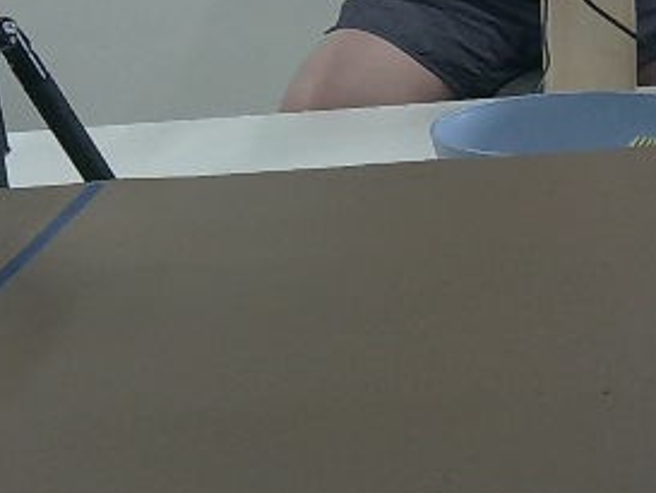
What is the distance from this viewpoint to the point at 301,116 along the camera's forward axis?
52.05 inches

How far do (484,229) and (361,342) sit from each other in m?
0.136

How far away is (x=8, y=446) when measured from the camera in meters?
0.367

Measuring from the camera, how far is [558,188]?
23.08 inches

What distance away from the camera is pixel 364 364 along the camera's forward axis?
1.316 ft

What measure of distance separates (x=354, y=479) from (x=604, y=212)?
0.860ft

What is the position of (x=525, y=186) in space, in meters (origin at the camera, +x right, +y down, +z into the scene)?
(0.106, -0.032, 0.597)

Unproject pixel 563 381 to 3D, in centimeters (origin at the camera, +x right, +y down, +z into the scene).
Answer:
(7.9, 4.5, 37.4)

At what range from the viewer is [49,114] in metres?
0.877

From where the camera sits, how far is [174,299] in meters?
0.483

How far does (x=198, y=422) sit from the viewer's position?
37.1cm

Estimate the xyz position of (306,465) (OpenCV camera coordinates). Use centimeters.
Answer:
(-0.6, 6.6, 33.7)

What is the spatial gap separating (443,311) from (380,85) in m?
0.992

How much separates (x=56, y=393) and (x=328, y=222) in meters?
0.201

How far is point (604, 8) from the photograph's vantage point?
1.199 m

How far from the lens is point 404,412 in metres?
0.364

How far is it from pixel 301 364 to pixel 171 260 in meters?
0.146
